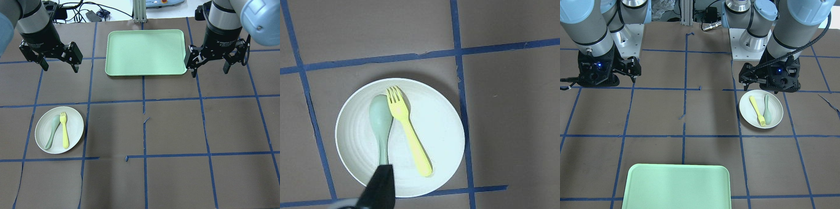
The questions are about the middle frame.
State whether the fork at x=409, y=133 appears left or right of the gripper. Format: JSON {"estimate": "left"}
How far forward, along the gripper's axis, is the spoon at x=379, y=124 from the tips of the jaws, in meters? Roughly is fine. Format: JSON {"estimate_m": 0.27}
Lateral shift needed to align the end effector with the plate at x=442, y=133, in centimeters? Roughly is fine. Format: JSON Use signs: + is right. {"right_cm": -4}
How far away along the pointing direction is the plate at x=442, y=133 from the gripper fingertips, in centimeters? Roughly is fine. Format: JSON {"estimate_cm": 29}
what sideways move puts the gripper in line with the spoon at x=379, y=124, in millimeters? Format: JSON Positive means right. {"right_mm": -138}
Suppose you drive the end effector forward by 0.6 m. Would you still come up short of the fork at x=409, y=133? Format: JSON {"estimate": false}
